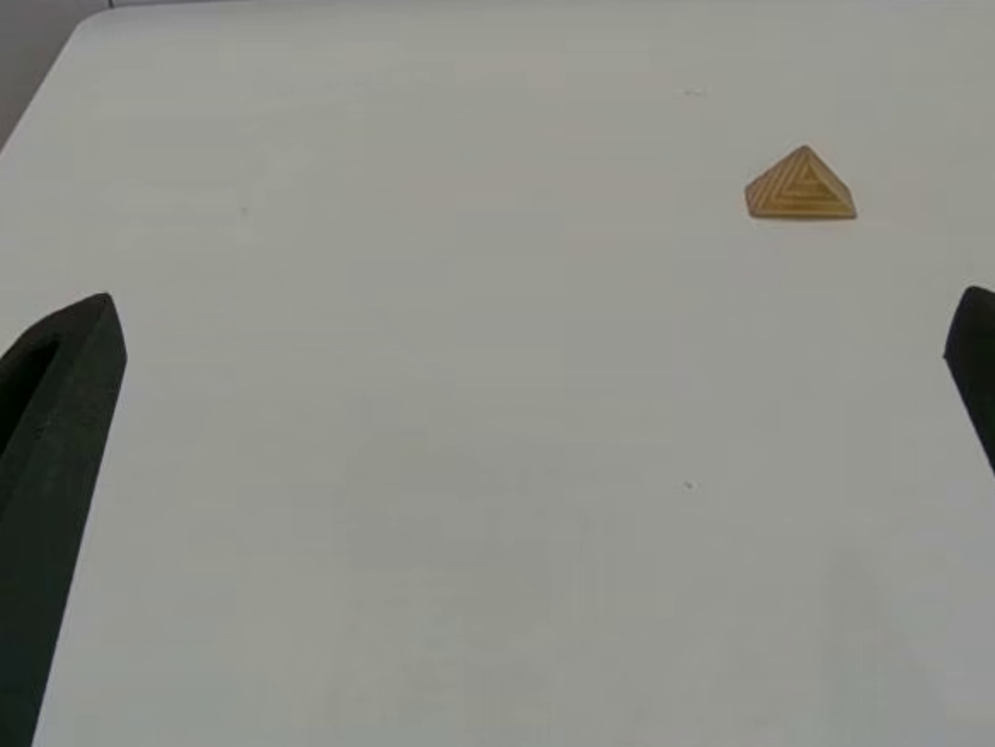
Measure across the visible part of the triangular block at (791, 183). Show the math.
Actual size ≈ 4.1 cm
Edge pixels: (750, 183), (842, 183)
Apparent size = 842 - 750 = 92 px
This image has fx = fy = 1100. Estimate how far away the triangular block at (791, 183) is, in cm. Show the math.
Depth = focal length × actual size / apparent size = 1100 × 4.1 / 92 = 49.0 cm
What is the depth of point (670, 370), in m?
0.425
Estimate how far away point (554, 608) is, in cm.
34.6
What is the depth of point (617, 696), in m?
0.321
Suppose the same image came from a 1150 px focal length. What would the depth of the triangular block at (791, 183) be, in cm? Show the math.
Depth = focal length × actual size / apparent size = 1150 × 4.1 / 92 = 51.2 cm
